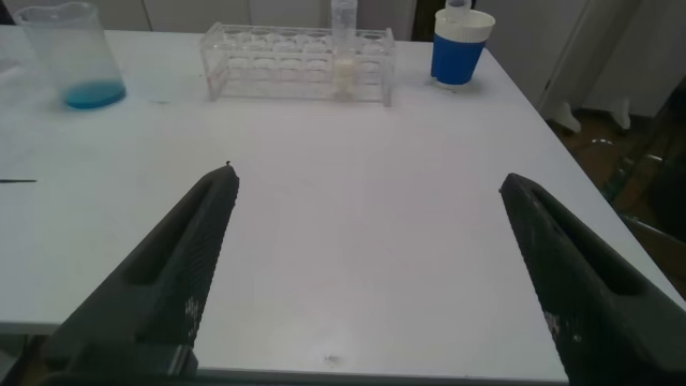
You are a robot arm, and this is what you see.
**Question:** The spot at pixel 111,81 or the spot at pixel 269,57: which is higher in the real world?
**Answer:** spot at pixel 269,57

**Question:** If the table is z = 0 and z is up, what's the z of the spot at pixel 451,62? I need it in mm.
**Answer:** 38

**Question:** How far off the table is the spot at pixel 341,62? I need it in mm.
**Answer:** 50

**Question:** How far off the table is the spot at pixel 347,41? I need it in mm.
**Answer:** 71

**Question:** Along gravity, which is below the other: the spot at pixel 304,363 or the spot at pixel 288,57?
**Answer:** spot at pixel 304,363

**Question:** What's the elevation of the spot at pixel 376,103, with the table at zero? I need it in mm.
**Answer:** 0

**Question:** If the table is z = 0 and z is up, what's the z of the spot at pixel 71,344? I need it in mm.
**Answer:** 163

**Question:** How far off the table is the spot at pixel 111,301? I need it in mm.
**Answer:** 162

